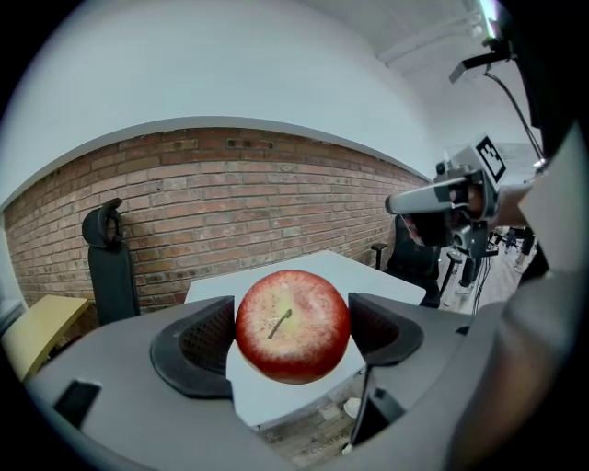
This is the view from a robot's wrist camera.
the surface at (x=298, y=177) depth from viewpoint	71.2 cm
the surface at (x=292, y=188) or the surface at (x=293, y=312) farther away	the surface at (x=292, y=188)
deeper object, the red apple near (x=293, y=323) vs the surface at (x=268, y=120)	the surface at (x=268, y=120)
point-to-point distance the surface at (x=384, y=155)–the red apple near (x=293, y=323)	125.1 cm
